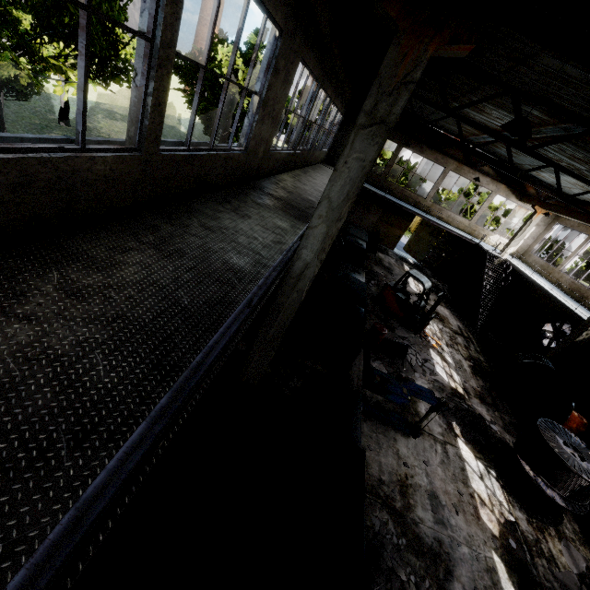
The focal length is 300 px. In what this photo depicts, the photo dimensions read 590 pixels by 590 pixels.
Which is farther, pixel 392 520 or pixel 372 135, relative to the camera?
pixel 392 520

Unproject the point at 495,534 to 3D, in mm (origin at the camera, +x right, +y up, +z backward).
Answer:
(5029, -6000, -7398)

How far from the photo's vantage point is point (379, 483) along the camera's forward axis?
7227mm

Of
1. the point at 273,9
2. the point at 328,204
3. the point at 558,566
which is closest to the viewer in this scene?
the point at 328,204

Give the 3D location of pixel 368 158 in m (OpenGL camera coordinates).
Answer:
(0.98, 1.84, -3.96)

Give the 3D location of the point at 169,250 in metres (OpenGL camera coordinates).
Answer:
(-1.79, 0.64, -4.20)

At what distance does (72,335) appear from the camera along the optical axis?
2.52 meters

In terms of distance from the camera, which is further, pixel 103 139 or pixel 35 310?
pixel 103 139

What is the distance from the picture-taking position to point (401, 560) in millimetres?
5840

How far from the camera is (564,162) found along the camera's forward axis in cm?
1471

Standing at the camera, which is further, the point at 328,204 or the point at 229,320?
the point at 328,204

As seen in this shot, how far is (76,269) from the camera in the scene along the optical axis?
3.16m

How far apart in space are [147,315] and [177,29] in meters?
3.65

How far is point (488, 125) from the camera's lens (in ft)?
49.7

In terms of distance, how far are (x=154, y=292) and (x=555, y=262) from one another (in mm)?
59837

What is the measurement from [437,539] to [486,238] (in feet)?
78.9

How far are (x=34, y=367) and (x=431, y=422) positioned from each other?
35.1 feet

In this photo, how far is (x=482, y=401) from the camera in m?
12.2

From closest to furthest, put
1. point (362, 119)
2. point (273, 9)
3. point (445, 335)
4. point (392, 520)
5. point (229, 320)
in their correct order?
point (229, 320) < point (362, 119) < point (273, 9) < point (392, 520) < point (445, 335)

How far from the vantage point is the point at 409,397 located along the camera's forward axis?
7.61m

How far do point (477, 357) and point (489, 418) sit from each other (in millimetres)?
4838

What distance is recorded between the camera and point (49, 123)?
18.9 meters

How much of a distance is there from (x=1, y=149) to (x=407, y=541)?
9.11 meters
